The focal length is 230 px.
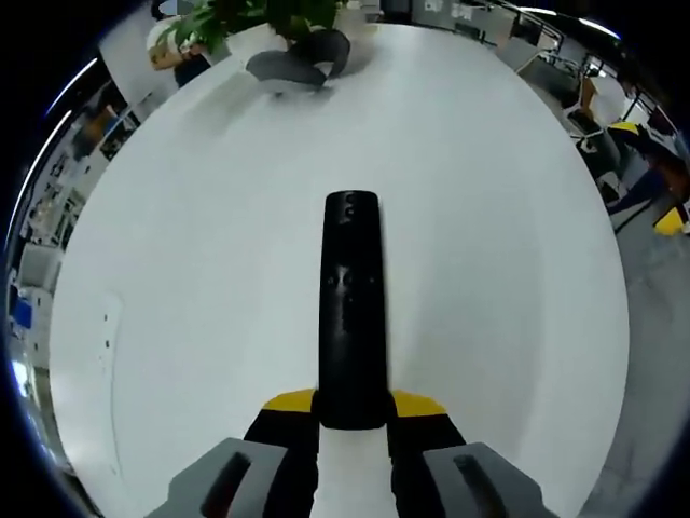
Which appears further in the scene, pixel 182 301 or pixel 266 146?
pixel 266 146

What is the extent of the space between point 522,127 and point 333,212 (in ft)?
1.058

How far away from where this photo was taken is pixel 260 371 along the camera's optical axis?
129mm

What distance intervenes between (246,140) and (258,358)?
0.231 meters

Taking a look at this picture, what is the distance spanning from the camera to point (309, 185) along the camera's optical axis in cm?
17.5

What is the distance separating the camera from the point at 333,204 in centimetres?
13.5

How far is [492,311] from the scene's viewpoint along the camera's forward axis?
13.6 centimetres

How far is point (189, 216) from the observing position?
0.174 m

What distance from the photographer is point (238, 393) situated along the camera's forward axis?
12.4 cm

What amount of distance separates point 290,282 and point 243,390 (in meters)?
0.082

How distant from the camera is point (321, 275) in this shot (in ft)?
0.416

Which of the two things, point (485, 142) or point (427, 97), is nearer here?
point (485, 142)

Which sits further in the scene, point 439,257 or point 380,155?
point 380,155

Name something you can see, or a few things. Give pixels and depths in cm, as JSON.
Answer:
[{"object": "remote control", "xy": [350, 307], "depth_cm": 11.6}, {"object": "white table", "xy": [194, 248], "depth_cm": 16.1}]

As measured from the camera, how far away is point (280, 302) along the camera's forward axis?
0.472 feet

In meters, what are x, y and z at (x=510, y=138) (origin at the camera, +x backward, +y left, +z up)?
(-0.200, -0.194, 0.176)

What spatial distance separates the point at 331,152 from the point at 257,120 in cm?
14.0

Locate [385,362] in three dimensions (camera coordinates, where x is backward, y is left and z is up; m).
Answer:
(-0.115, -0.015, -0.044)
